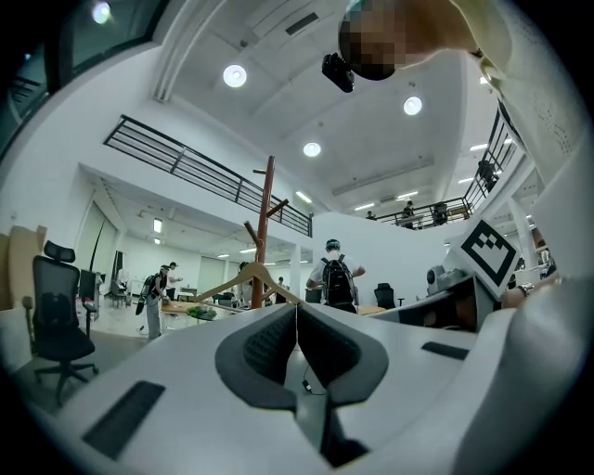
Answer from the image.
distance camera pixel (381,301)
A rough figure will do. Somewhere near 3.4 m.
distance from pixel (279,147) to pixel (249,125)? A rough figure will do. The distance is about 1.3 m.
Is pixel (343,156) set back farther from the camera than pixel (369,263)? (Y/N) Y
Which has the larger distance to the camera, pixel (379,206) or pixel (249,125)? That's pixel (379,206).
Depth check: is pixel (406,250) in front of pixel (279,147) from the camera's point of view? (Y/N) Y
